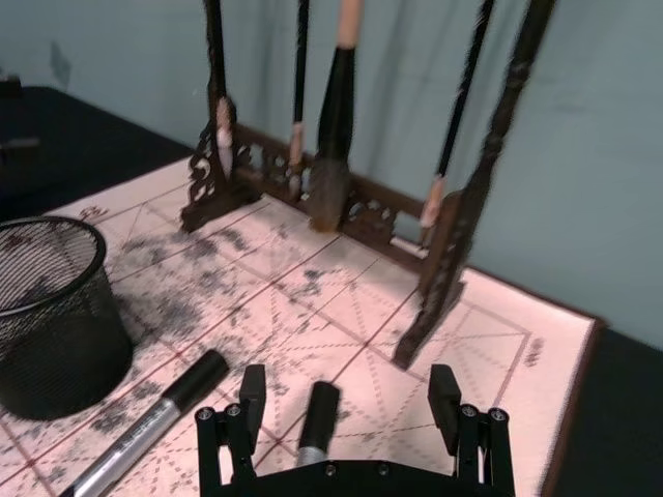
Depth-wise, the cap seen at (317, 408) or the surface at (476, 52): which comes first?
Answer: Looks like the surface at (476, 52).
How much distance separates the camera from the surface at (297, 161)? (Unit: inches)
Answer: That's 13.4 inches.
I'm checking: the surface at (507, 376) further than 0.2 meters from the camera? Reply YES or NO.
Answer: YES
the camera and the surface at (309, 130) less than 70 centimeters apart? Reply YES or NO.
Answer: YES
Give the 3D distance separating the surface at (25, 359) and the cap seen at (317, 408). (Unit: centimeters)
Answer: 17.0 centimeters or so.
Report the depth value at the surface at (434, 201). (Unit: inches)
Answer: Maybe 10.8 inches.
